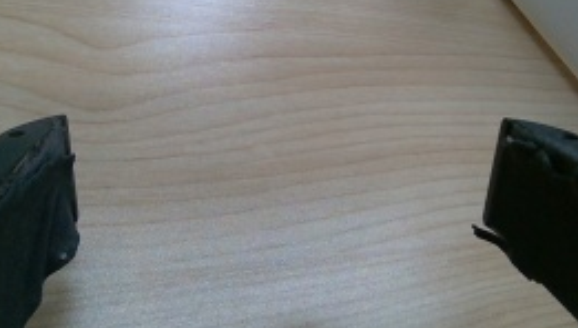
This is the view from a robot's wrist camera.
Which is nearer in depth, the spot at pixel <87, 5> or the spot at pixel <452, 41>?
[a] the spot at pixel <452, 41>
[b] the spot at pixel <87, 5>
Answer: [b]
Q: distance between the spot at pixel <448, 315> and the spot at pixel <375, 60>?
[a] 95 mm
[b] 183 mm
[c] 49 mm
[d] 26 mm
Answer: [a]
Find the distance between the spot at pixel <375, 60> and the camera.
[a] 56 mm
[b] 31 mm
[c] 184 mm
[d] 102 mm
Answer: [c]
distance camera the spot at pixel <153, 178>
[a] 119 mm
[b] 480 mm
[c] 239 mm
[d] 59 mm
Answer: [a]
